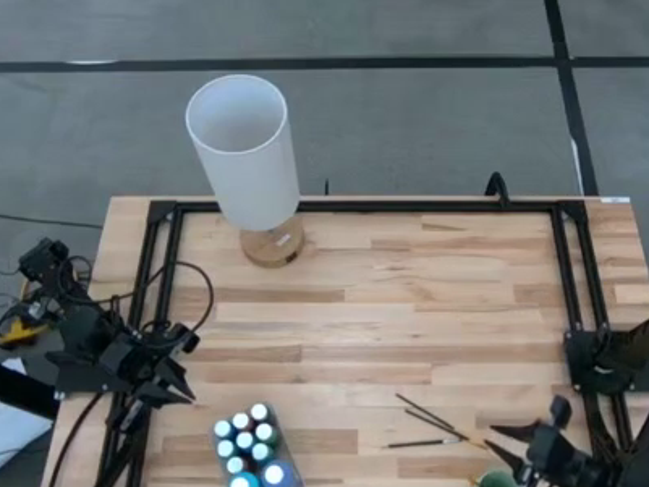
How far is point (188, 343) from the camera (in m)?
0.842
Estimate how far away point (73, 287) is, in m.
0.897
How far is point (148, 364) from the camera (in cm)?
79.6
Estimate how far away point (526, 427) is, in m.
0.757
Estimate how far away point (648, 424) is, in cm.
63.0
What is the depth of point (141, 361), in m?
0.782
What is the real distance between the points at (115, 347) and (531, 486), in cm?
62.3
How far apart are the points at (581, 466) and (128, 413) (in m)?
0.649
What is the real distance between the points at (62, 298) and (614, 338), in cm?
95.4
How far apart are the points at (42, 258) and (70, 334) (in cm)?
25.1
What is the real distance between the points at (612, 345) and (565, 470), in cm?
28.9
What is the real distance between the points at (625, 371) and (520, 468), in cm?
30.5
